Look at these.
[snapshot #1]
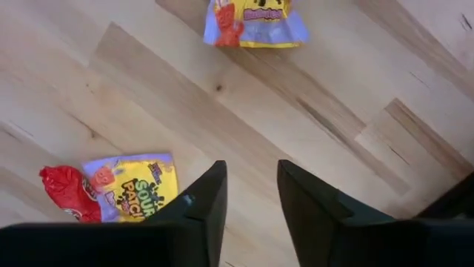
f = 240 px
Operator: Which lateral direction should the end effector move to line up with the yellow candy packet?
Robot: left
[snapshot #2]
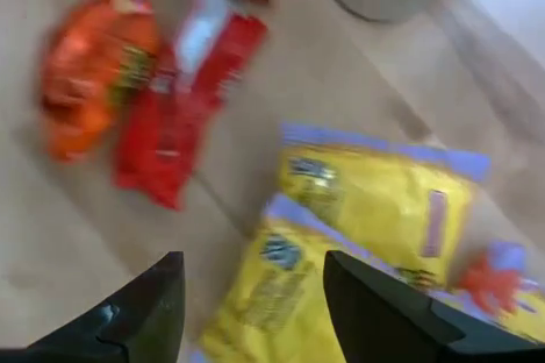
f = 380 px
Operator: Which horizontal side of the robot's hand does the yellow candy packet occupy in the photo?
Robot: right
